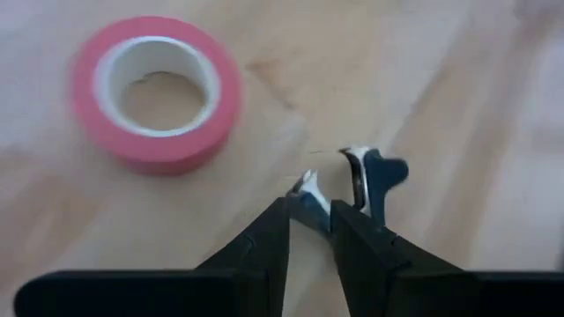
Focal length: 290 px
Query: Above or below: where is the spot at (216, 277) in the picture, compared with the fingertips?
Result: below
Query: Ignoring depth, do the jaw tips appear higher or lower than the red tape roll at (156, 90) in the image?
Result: lower
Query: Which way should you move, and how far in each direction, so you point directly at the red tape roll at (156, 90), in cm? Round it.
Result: left: 7 and up: 4
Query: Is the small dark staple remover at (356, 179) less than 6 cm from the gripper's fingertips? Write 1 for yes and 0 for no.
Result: 1
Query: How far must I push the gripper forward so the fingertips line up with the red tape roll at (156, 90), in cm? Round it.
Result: 4
